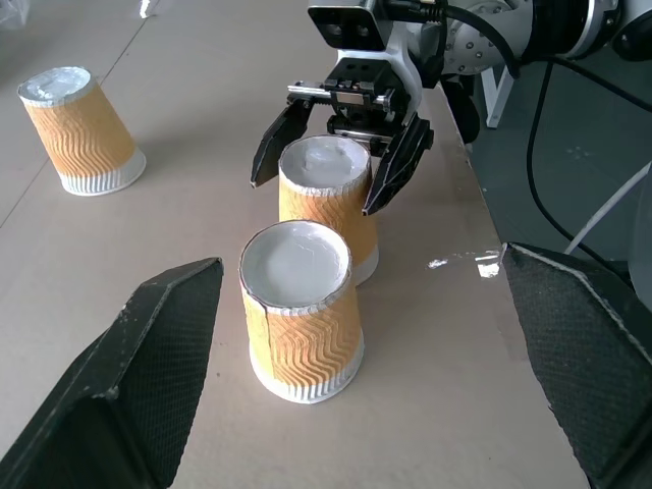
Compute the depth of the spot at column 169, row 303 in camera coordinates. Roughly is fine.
about 7 centimeters
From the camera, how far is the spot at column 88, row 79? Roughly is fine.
about 29 centimeters
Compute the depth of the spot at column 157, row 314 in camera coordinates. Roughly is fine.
about 7 centimeters
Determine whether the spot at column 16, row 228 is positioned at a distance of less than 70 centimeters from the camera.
yes
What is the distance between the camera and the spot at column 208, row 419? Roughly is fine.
about 22 centimeters
